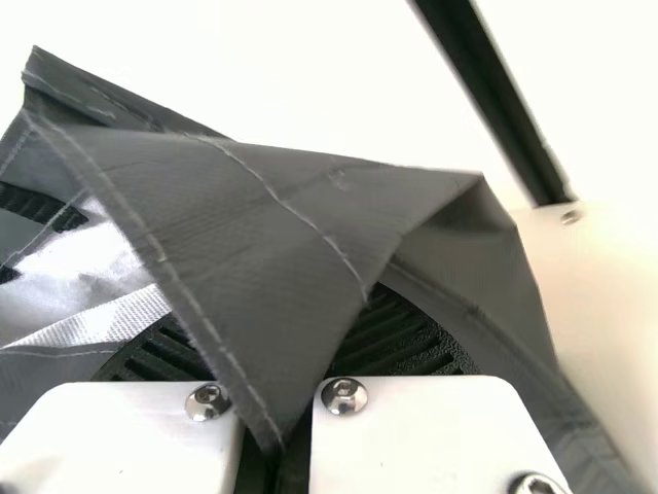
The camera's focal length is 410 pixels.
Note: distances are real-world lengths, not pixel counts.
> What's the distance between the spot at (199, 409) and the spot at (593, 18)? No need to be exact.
32 centimetres
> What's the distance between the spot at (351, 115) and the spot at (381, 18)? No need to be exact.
11 centimetres
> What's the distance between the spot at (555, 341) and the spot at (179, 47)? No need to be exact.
45 centimetres
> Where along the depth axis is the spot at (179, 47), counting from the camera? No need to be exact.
39 centimetres
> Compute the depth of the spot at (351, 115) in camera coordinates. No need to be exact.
40 centimetres
